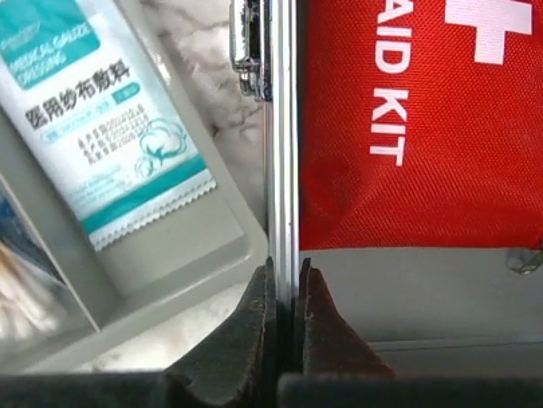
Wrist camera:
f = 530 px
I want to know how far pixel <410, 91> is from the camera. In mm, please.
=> Approximately 184 mm.
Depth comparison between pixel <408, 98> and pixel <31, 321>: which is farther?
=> Pixel <31, 321>.
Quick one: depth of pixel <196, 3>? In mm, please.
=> Approximately 219 mm.
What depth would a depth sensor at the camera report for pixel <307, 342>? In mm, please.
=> Approximately 90 mm.
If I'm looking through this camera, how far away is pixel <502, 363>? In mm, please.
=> Approximately 215 mm.
